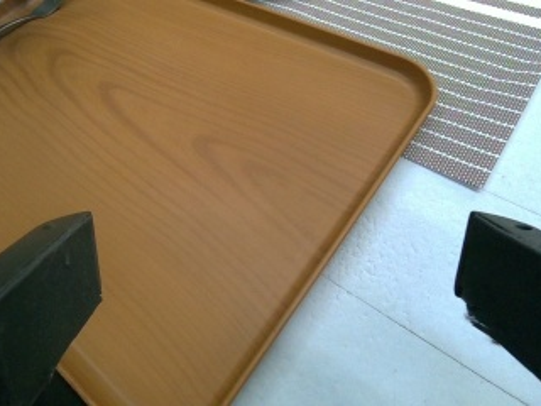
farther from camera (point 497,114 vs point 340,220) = Point 497,114
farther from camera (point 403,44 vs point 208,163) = Point 403,44
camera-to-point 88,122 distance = 25 cm
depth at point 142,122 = 25 cm
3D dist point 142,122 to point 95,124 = 3 cm
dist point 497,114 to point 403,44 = 8 cm
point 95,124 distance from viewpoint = 25 cm
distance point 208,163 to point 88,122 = 10 cm
